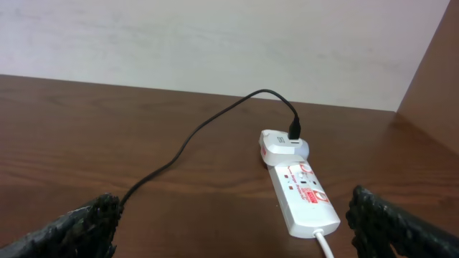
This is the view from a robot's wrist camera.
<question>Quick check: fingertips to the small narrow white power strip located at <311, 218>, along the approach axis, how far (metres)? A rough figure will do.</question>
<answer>The small narrow white power strip located at <311, 218>: 0.13 metres.</answer>
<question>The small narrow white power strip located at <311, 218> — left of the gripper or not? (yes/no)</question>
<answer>No</answer>
